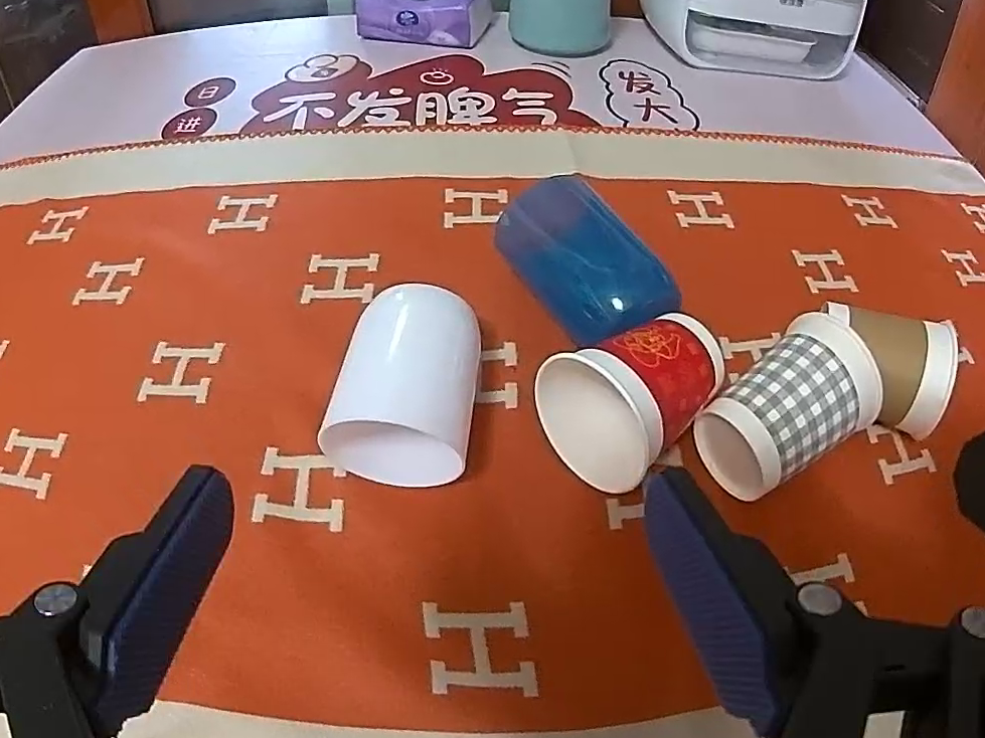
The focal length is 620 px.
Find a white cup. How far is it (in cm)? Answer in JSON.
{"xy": [397, 418], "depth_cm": 26.7}
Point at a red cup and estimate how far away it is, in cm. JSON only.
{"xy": [610, 404], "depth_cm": 28.1}
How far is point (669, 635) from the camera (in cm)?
24.4
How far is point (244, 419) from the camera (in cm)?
33.3
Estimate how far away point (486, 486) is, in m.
0.305
